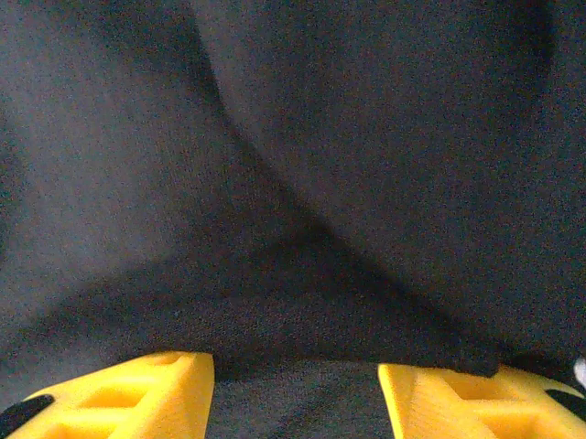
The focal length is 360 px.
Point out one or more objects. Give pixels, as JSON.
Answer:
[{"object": "cloth", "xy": [302, 264]}]

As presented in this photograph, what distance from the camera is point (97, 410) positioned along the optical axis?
2.37 inches

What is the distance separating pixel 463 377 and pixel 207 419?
0.201ft

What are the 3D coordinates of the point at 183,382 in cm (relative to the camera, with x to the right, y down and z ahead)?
(-2.2, 3.3, 7.1)

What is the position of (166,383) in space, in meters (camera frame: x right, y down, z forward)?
(-0.025, 0.032, 0.068)

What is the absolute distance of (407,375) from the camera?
0.241ft

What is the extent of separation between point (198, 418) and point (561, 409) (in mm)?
70

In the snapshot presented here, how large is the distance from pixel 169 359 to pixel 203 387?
0.012 meters

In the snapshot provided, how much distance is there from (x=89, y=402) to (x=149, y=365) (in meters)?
0.013

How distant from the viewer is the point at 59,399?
0.064m

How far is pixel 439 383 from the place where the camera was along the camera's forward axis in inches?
2.60

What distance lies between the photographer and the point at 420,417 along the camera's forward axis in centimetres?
6.8

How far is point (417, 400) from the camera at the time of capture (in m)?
0.069

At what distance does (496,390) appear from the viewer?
0.223 feet

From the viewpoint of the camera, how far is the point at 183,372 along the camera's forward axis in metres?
0.073
